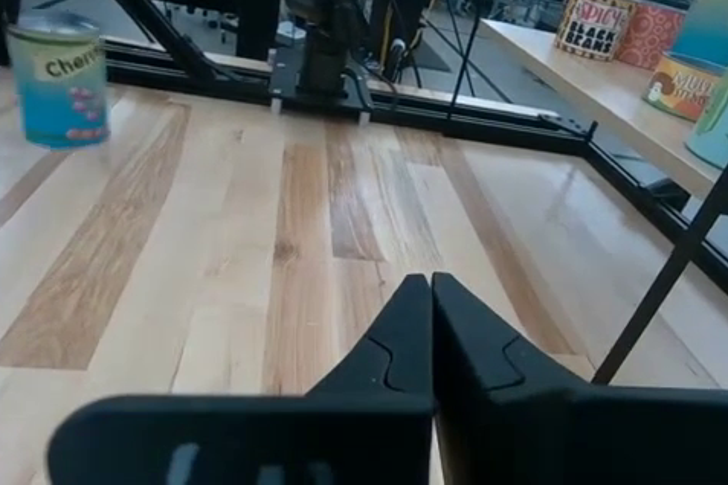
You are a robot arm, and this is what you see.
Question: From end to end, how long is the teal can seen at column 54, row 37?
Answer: 11.0 centimetres.

